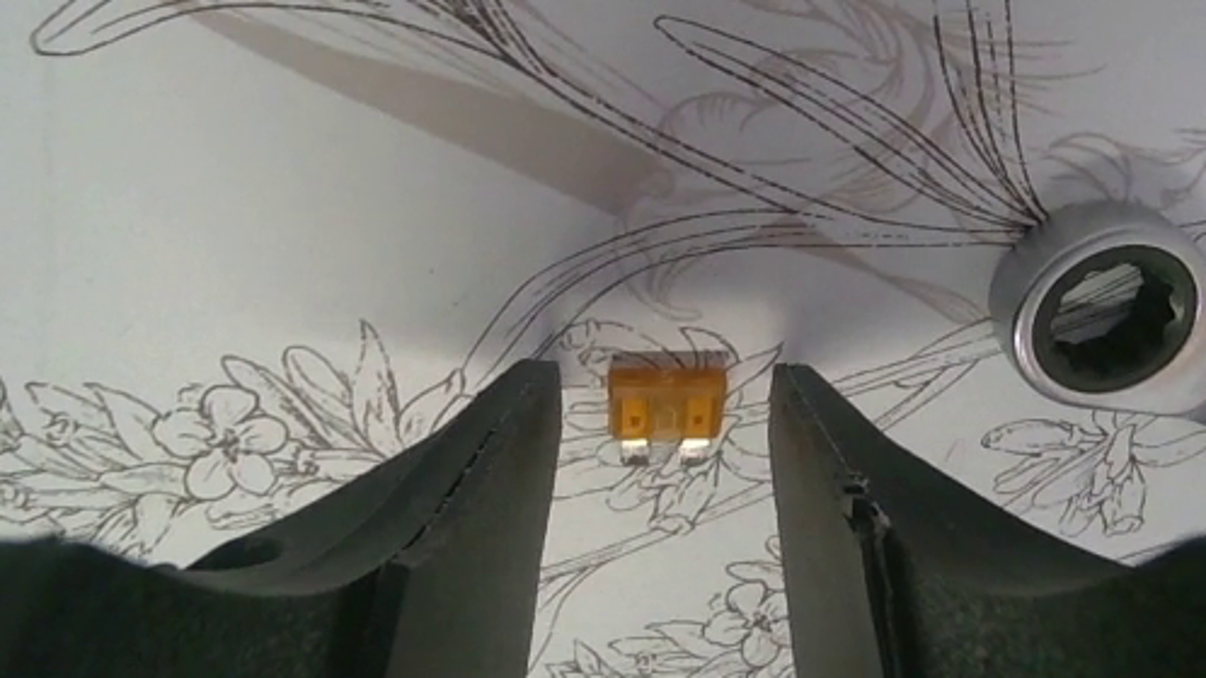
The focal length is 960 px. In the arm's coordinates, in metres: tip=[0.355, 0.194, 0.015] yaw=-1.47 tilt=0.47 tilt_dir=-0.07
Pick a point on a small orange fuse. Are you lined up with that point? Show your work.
Small orange fuse: pixel (667, 395)
Spot straight below the gripper: (641, 372)
Offset right in the picture ≈ 0.005 m
Offset up in the picture ≈ -0.004 m
Picture right, in the arm's axes = (cos(yaw), sin(yaw)) = (cos(-1.47), sin(-1.47)) = (0.101, -0.995)
Picture up, in the arm's axes = (-sin(yaw), cos(yaw)) = (0.995, 0.101)
Move = offset right × picture right + offset up × picture up = 0.005 × (0.101, -0.995) + (-0.004) × (0.995, 0.101) = (-0.003, -0.005) m
New position = tip + move = (0.355, 0.194) + (-0.003, -0.005) = (0.352, 0.189) m
Distance to move = √((-0.003)² + (-0.005)²) = 0.006 m
Lined up (within 0.02 m)? 0.006 < 0.02, so yes
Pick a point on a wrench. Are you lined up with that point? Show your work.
Wrench: pixel (1173, 354)
Spot straight below the gripper: (641, 372)
Offset right in the picture ≈ 0.084 m
Offset up in the picture ≈ 0.004 m
Picture right, in the arm's axes = (cos(yaw), sin(yaw)) = (cos(-1.47), sin(-1.47)) = (0.101, -0.995)
Picture up, in the arm's axes = (-sin(yaw), cos(yaw)) = (0.995, 0.101)
Move = offset right × picture right + offset up × picture up = 0.084 × (0.101, -0.995) + 0.004 × (0.995, 0.101) = (0.012, -0.083) m
New position = tip + move = (0.355, 0.194) + (0.012, -0.083) = (0.367, 0.111) m
Distance to move = √(0.012² + (-0.083)²) = 0.084 m
Lined up (within 0.02 m)? 0.084 ≥ 0.02, so no
